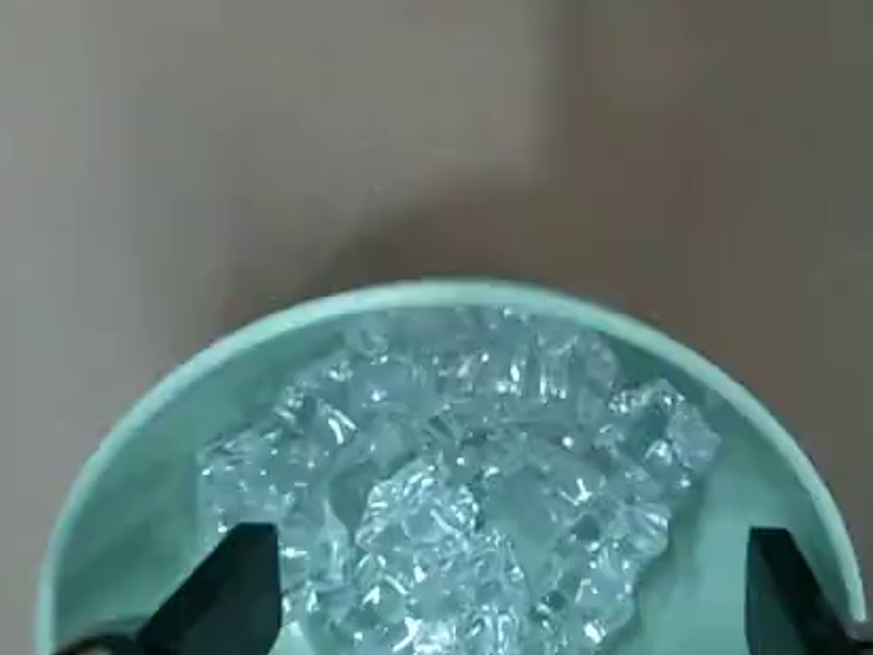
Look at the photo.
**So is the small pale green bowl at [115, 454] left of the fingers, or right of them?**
My answer: left.

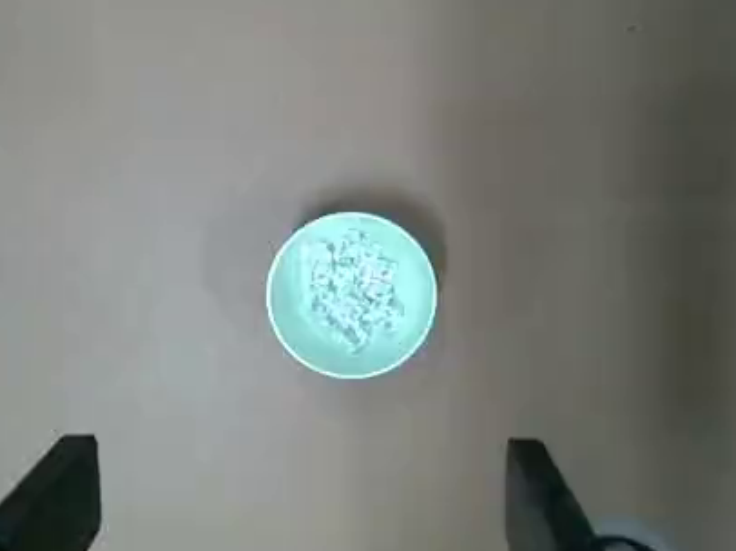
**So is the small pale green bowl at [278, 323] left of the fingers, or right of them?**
My answer: left.

